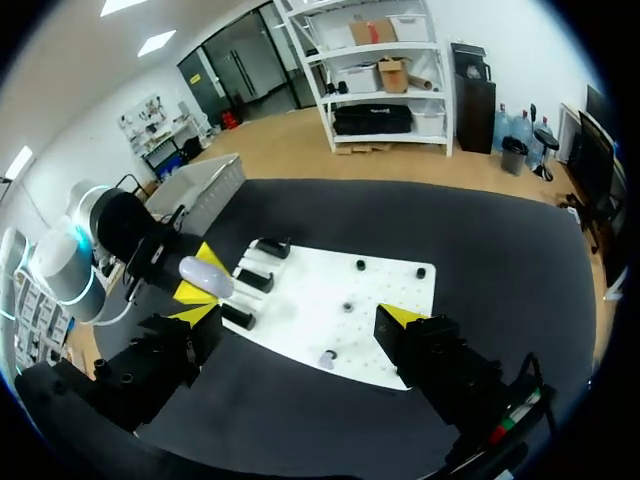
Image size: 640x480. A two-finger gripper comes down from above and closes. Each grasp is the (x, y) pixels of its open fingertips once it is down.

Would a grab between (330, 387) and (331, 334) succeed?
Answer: Yes

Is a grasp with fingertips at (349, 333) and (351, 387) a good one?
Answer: No

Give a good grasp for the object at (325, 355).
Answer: [[315, 362], [346, 359]]

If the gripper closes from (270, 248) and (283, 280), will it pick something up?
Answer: No

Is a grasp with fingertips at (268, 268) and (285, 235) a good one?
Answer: Yes

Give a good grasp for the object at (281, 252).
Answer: [[270, 262], [282, 240]]

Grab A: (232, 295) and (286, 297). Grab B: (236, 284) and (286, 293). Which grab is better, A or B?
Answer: B

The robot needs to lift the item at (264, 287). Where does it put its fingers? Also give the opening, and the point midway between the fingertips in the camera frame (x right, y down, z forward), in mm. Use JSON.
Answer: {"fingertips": [[255, 297], [267, 272]], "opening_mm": 41, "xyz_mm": [-65, 74, 297]}

